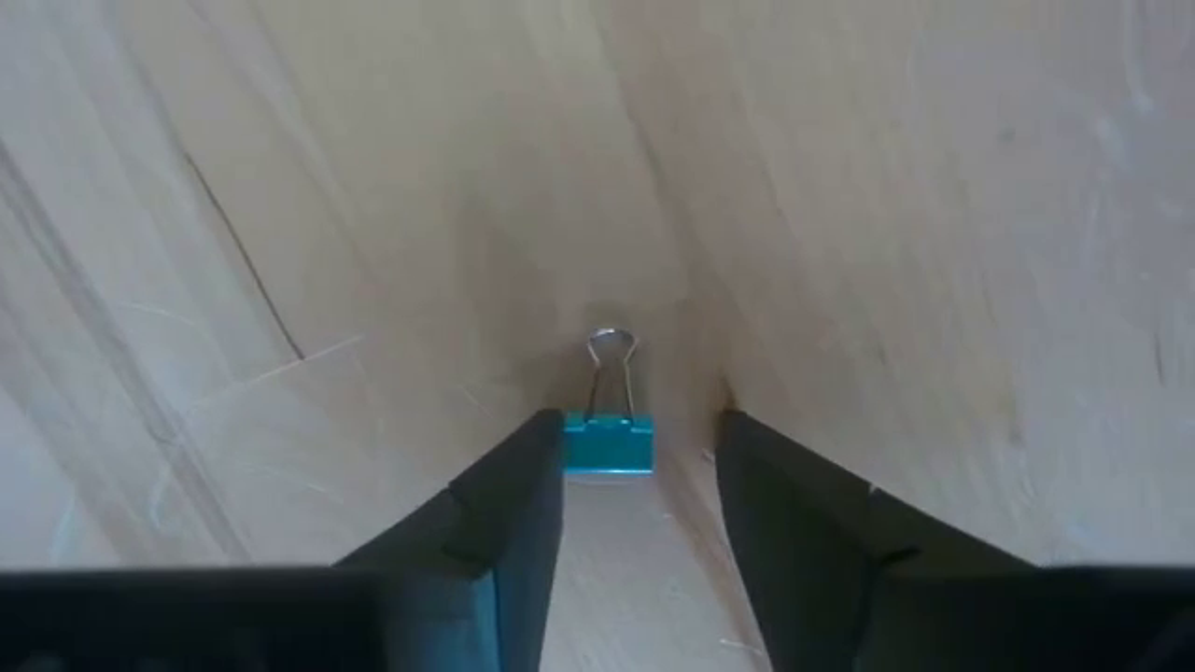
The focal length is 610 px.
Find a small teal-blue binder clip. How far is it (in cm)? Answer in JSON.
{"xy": [607, 437], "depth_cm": 8.9}
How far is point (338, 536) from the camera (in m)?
0.097
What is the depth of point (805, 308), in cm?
8.9
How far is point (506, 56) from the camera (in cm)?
7.7
